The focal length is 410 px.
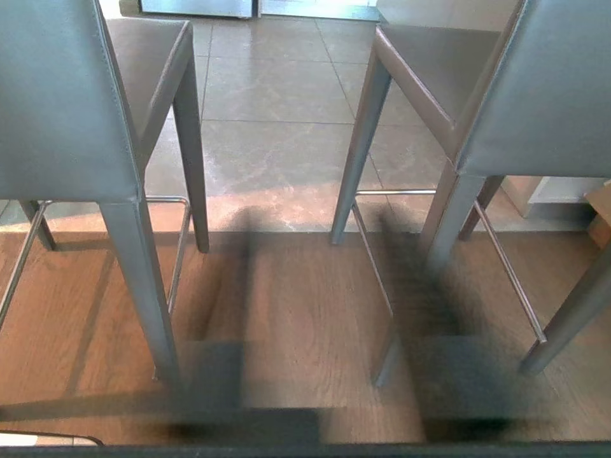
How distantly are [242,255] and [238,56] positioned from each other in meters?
1.226

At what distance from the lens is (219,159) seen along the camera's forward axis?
1344mm

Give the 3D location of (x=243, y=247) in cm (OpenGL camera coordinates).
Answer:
(-16.3, -4.9, -107.7)

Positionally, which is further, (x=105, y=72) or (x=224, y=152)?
(x=224, y=152)

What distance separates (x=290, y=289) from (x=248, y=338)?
0.166 m

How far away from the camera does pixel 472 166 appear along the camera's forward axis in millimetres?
497

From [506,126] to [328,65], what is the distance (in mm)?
1626

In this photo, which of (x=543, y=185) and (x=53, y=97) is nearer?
(x=53, y=97)

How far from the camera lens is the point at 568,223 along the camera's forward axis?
128.5 centimetres

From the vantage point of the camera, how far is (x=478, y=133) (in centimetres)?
46.6

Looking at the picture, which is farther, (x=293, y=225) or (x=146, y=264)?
(x=293, y=225)

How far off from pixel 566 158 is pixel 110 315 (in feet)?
2.888

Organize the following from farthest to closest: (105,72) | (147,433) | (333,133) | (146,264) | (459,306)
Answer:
1. (333,133)
2. (459,306)
3. (147,433)
4. (146,264)
5. (105,72)

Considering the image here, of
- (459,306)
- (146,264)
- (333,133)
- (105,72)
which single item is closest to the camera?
(105,72)

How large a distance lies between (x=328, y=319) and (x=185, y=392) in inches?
13.79

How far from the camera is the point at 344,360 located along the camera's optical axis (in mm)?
883

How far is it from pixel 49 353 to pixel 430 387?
791 mm

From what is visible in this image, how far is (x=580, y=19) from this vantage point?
1.256 feet

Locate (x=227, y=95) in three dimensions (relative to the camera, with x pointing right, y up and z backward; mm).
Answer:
(-314, 540, -1644)

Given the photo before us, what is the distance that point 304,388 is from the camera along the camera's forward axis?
0.829 metres

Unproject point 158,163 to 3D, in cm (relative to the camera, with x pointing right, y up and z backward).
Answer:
(-47.1, 21.1, -129.7)

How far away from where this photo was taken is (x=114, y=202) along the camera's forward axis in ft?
1.299

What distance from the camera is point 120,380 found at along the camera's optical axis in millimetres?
789
